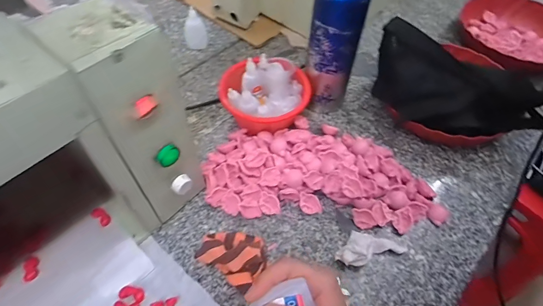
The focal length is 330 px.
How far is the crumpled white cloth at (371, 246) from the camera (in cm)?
46.3
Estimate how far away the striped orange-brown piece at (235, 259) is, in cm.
44.7
